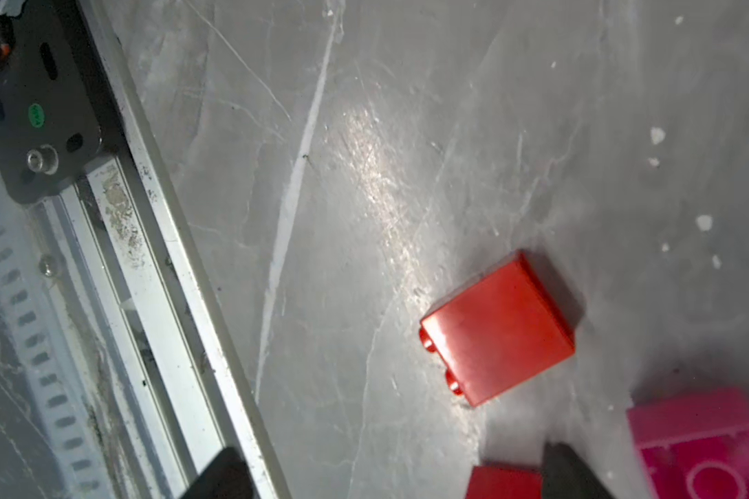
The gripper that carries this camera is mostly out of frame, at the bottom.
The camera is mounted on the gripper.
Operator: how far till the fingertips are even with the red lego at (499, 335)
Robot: 2.0 in
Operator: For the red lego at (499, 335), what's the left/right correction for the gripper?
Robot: Right by 1.3 in
